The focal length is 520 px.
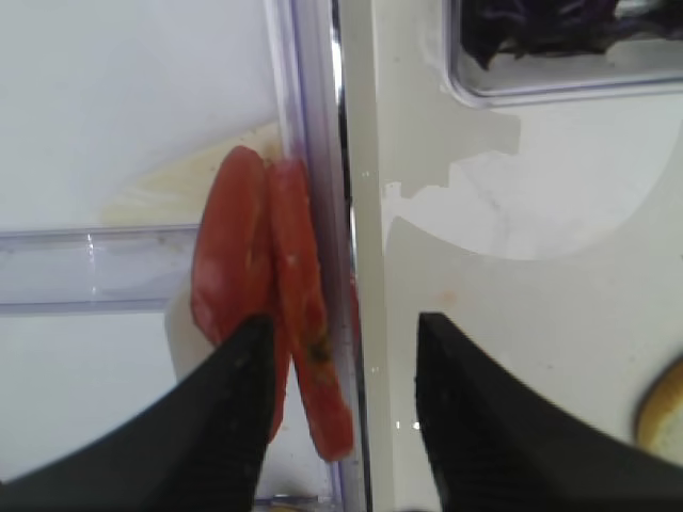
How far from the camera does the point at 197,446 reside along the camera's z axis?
67 millimetres

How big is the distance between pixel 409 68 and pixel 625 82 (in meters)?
0.07

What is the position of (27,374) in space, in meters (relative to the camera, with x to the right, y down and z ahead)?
(-0.135, 0.061, 0.225)

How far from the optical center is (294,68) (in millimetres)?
168

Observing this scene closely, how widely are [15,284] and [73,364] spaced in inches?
1.60

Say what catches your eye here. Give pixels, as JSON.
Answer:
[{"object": "clear rail", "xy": [301, 128]}, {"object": "outer tomato slices", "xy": [279, 352]}]

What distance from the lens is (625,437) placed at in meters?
0.21

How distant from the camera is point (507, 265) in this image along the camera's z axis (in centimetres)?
18.8

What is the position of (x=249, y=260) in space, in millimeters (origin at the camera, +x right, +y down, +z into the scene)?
(-25, 8, 139)

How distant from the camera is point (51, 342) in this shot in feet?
0.71

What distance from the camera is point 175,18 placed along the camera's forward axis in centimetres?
16.5

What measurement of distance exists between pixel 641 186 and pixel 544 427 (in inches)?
5.15

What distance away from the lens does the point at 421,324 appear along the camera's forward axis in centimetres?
11.2

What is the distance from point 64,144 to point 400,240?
4.83 inches

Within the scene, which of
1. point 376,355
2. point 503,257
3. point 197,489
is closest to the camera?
point 197,489

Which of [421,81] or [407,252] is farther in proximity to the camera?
[407,252]

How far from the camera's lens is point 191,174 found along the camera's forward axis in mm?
185

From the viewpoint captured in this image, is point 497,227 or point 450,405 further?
point 497,227
